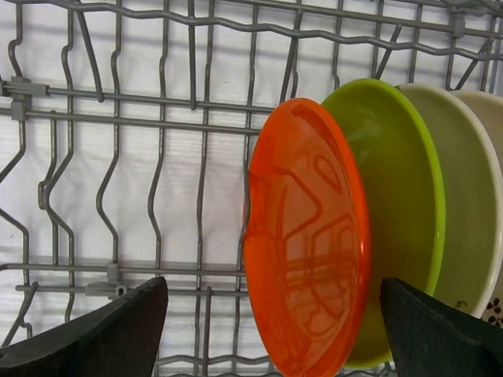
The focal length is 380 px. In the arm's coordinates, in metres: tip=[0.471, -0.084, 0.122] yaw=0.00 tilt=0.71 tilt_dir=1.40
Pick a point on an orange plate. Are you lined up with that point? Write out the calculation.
Orange plate: at (307, 256)
Spot straight below the gripper: (249, 239)
Error right in the picture ≈ 0.023 m
Error up in the picture ≈ 0.002 m
Picture right, in the arm's axes = (cos(yaw), sin(yaw)) = (cos(0.00), sin(0.00)) = (1.000, 0.000)
Picture up, in the arm's axes = (-sin(yaw), cos(yaw)) = (0.000, 1.000)
Move = error right · picture right + error up · picture up = 0.023 · (1.000, 0.000) + 0.002 · (0.000, 1.000) = (0.023, 0.002) m
Target = tip + move = (0.471, -0.084) + (0.023, 0.002) = (0.494, -0.082) m
Length of the move = √(0.023² + 0.002²) = 0.023 m
Lined up (within 0.02 m)? 0.023 ≥ 0.02, so no
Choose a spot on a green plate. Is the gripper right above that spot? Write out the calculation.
Green plate: at (385, 130)
Spot straight below the gripper: (249, 239)
Error right in the picture ≈ 0.055 m
Error up in the picture ≈ 0.063 m
Picture right, in the arm's axes = (cos(yaw), sin(yaw)) = (cos(0.00), sin(0.00)) = (1.000, 0.000)
Picture up, in the arm's axes = (-sin(yaw), cos(yaw)) = (0.000, 1.000)
Move = error right · picture right + error up · picture up = 0.055 · (1.000, 0.000) + 0.063 · (0.000, 1.000) = (0.055, 0.063) m
Target = tip + move = (0.471, -0.084) + (0.055, 0.063) = (0.526, -0.021) m
Length of the move = √(0.055² + 0.063²) = 0.084 m
Lined up (within 0.02 m)? 0.084 ≥ 0.02, so no
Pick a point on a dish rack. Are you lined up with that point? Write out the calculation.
Dish rack: at (118, 108)
Spot straight below the gripper: (249, 239)
Error right in the picture ≈ -0.083 m
Error up in the picture ≈ 0.088 m
Picture right, in the arm's axes = (cos(yaw), sin(yaw)) = (cos(0.00), sin(0.00)) = (1.000, 0.000)
Picture up, in the arm's axes = (-sin(yaw), cos(yaw)) = (0.000, 1.000)
Move = error right · picture right + error up · picture up = -0.083 · (1.000, 0.000) + 0.088 · (0.000, 1.000) = (-0.083, 0.088) m
Target = tip + move = (0.471, -0.084) + (-0.083, 0.088) = (0.388, 0.004) m
Length of the move = √((-0.083)² + 0.088²) = 0.121 m
Lined up (within 0.02 m)? 0.121 ≥ 0.02, so no
